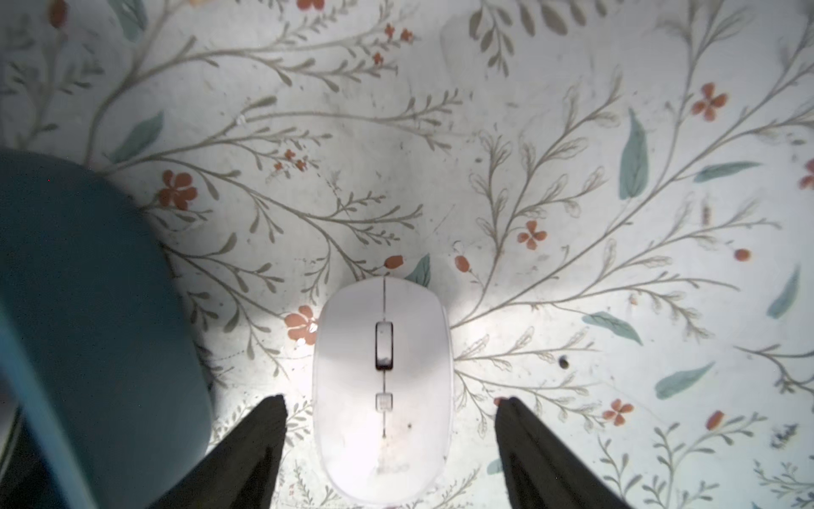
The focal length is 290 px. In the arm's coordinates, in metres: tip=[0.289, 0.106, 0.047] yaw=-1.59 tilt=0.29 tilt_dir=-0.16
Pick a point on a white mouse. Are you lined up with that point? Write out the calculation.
White mouse: at (383, 352)
Going straight down, the gripper lands at: (394, 381)
Error right in the image ≈ -0.005 m
Error up in the image ≈ 0.009 m
Image right, in the arm's axes = (cos(yaw), sin(yaw)) = (cos(-1.59), sin(-1.59)) = (-0.019, -1.000)
Image up, in the arm's axes = (-sin(yaw), cos(yaw)) = (1.000, -0.019)
Move = error right × image right + error up × image up = -0.005 × (-0.019, -1.000) + 0.009 × (1.000, -0.019) = (0.009, 0.005) m
New position = tip + move = (0.289, 0.106) + (0.009, 0.005) = (0.298, 0.111) m
Distance to move = √(0.009² + 0.005²) = 0.010 m
Lined up (within 0.02 m)? 0.010 < 0.02, so yes
